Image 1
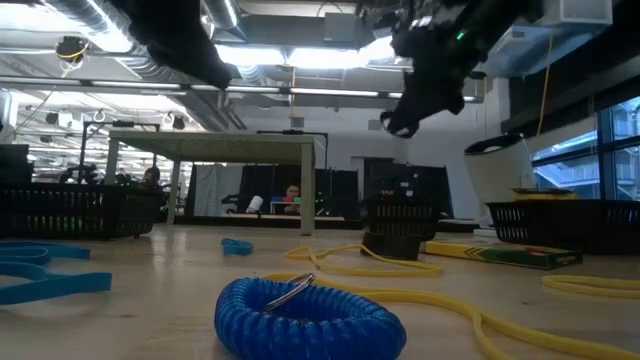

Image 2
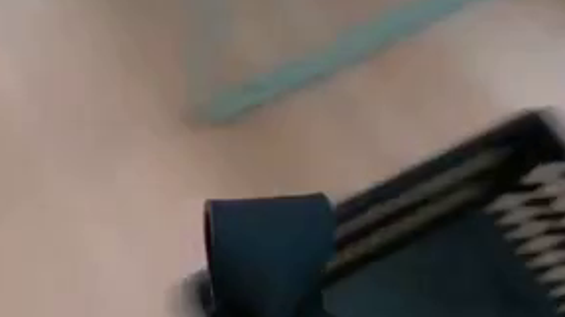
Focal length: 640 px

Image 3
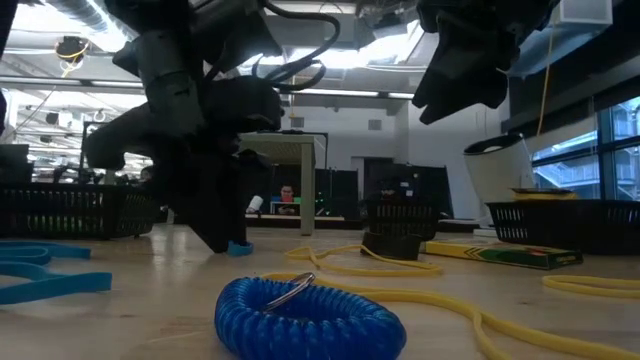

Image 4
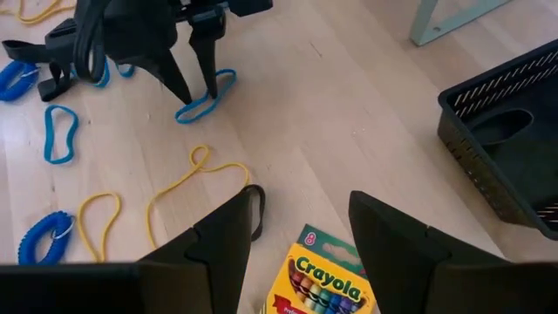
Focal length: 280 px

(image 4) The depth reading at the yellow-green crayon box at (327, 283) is 21.0cm.
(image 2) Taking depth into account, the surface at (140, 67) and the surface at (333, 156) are 10.1cm apart.
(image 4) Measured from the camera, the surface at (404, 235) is 7.0cm away.
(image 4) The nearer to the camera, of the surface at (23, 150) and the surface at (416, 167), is the surface at (416, 167).
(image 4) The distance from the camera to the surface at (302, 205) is 24.5cm.
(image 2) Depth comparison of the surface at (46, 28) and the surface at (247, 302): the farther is the surface at (46, 28).
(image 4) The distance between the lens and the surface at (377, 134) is 25.8cm.
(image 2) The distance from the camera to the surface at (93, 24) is 31.3cm.
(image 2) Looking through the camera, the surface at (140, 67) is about 30.5cm away.
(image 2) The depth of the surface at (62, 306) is 24.7cm.
